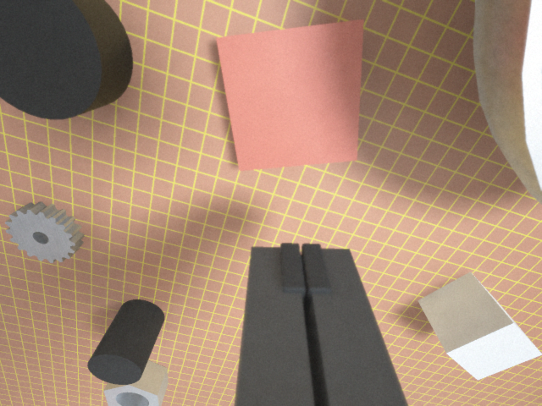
What distance is the gear at <47, 223> from the robot's fingertips? No need to be exact.
Measured from the fingertips, the gear at <47, 223> is 14 cm away.
What planar nudge makes the fingers point straight at the cylinder at <127, 343>? No need to be exact.
The end effector points straight at the cylinder at <127, 343> after shifting 9 cm to the left and 8 cm down.
The gripper must shift which way to line up with the nut at <145, 386>, left or right?
Horizontally, the nut at <145, 386> is offset from the gripper to the left.
How far ahead of the fingertips, along the gripper's axis, is the cylinder at <127, 343>? No need to be exact.
The approach depth from the fingertips to the cylinder at <127, 343> is about 3 cm.
fingertips to the tile at <294, 94>, forward component along the gripper's pointing direction only? No need to be exact.
The gripper's remaining advance to be level with the tile at <294, 94> is 5 cm.
to reach the block at <476, 328> do the jaws go right?
Yes
Distance the end effector must still advance to come level with the cap at <62, 57>? No need to be exact.
Only counting the approach direction, the cap at <62, 57> is forward of the fingertip plane by 3 cm.
Tell me whether the jaws would still fall short of the nut at <145, 386> once pushed 9 cm along their axis.
No
